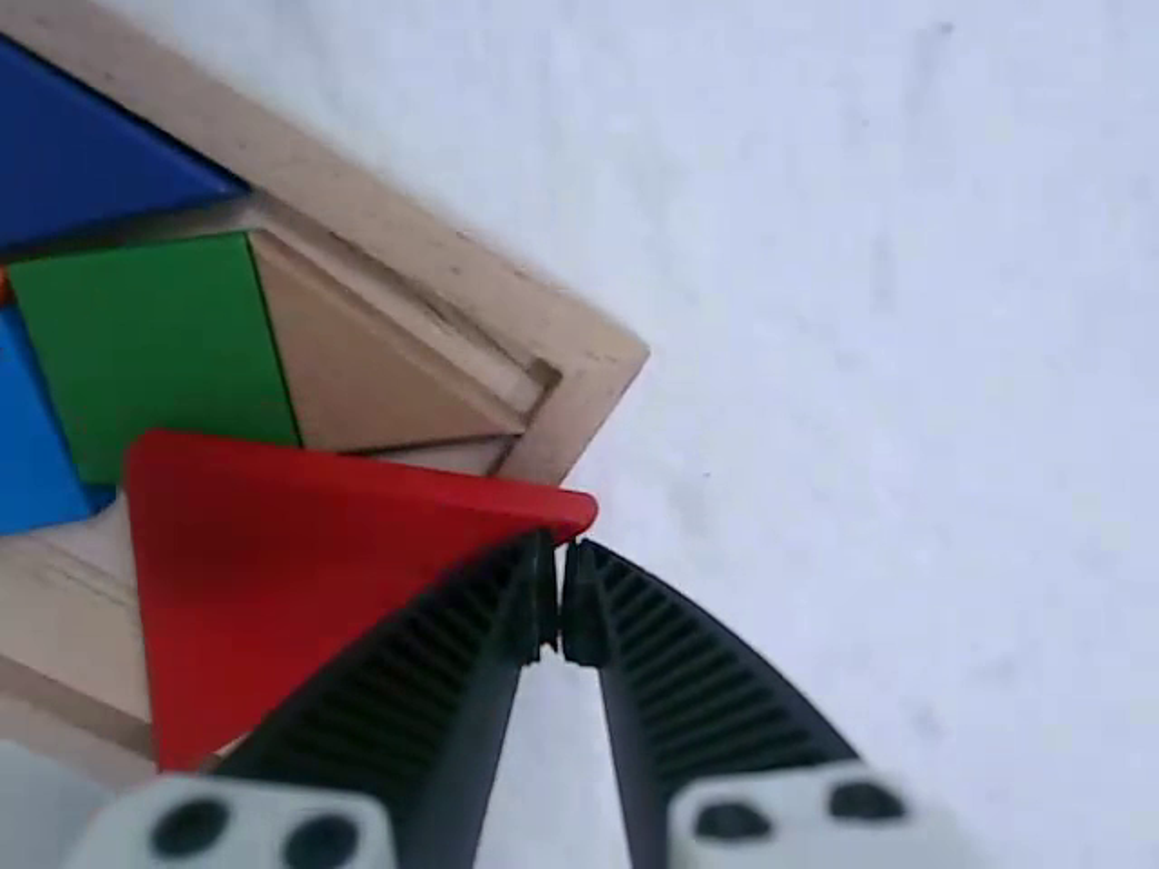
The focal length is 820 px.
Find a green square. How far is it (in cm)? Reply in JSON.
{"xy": [151, 335], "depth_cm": 12.5}
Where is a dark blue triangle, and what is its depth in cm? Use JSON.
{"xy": [82, 163], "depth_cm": 11.7}
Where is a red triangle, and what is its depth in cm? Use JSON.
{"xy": [276, 551], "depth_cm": 13.1}
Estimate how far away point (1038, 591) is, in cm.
15.0
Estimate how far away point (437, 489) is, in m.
0.128
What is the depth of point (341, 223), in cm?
12.4
